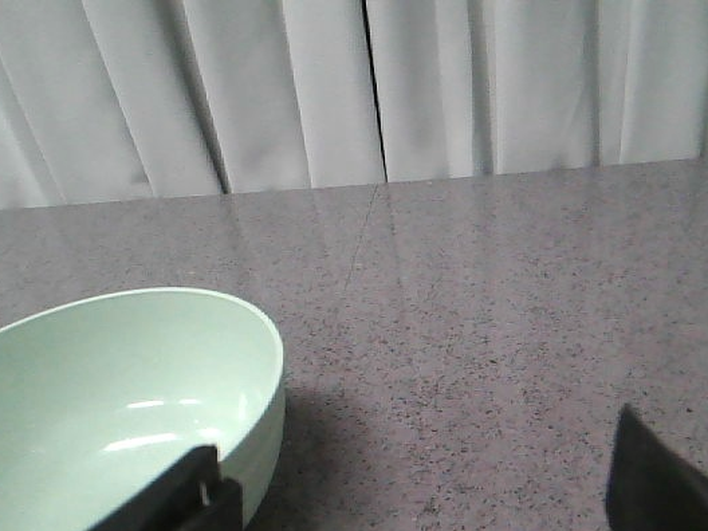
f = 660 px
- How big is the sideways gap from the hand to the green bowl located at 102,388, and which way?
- 18.7 cm left.
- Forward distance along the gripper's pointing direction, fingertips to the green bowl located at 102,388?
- 25.7 cm.
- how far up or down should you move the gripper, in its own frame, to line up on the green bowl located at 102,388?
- 11.5 cm down.
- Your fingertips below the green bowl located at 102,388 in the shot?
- Yes.
